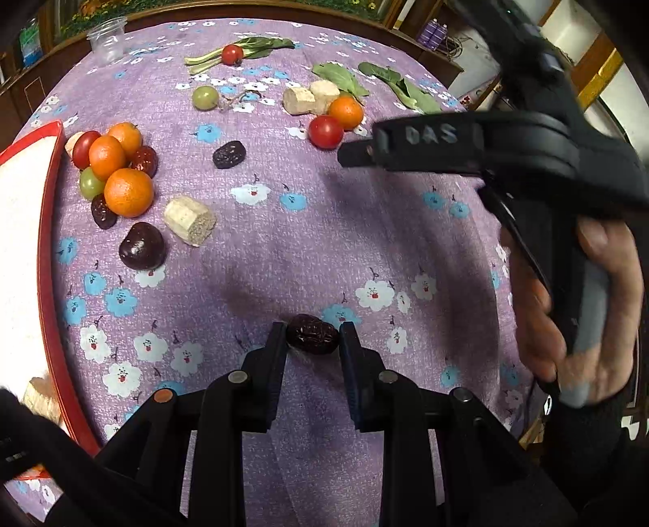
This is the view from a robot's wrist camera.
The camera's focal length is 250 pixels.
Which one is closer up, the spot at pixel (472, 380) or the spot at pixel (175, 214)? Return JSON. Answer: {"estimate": "spot at pixel (175, 214)"}
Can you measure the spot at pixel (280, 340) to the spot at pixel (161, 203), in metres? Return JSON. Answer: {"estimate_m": 0.129}
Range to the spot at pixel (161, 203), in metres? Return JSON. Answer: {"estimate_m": 0.151}
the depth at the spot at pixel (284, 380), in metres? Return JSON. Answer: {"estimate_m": 0.131}
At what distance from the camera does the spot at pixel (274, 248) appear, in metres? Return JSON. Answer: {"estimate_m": 0.161}
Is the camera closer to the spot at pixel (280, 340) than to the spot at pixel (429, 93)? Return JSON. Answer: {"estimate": true}
